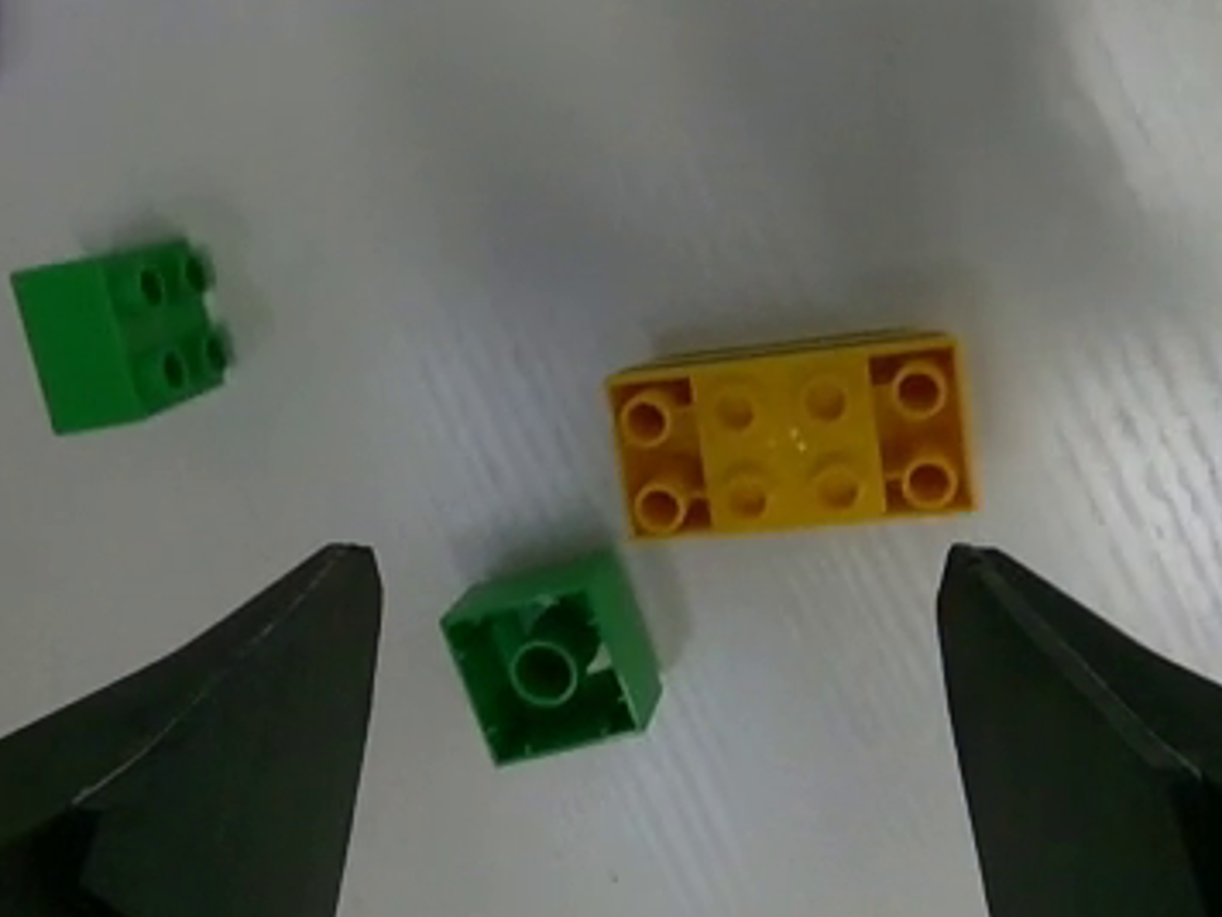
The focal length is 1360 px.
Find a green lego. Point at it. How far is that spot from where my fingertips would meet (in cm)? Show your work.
Where the fingertips would meet: pixel (655, 588), depth ≈ 14.9 cm
Green lego: pixel (125, 338), depth ≈ 24.6 cm
Forward = object depth - fingertip depth = 24.6 - 14.9 = 9.7 cm
Right of the fingertips ≈ -9.9 cm
Down from the fingertips ≈ -3.1 cm
Straight-line distance = √(forward² + right² + down²) = √(9.7² + (-9.9)² + (-3.1)²) = 14.2 cm
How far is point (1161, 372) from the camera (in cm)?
24.2
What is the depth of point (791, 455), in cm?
23.8
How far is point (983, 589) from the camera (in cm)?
14.0
